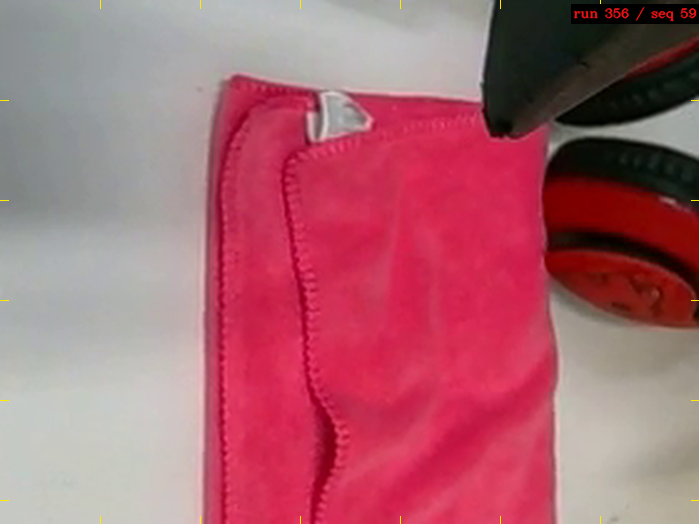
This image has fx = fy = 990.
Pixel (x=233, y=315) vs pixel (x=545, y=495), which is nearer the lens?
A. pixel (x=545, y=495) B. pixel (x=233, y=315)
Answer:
B
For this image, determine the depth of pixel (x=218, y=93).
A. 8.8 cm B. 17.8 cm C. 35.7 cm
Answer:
C
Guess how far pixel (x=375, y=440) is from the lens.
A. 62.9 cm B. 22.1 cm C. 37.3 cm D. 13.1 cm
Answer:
C
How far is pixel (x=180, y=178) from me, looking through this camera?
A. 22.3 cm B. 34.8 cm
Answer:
B
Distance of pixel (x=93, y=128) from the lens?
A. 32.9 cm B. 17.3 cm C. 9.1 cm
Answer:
A
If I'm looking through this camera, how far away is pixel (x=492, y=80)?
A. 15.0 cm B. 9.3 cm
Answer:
A
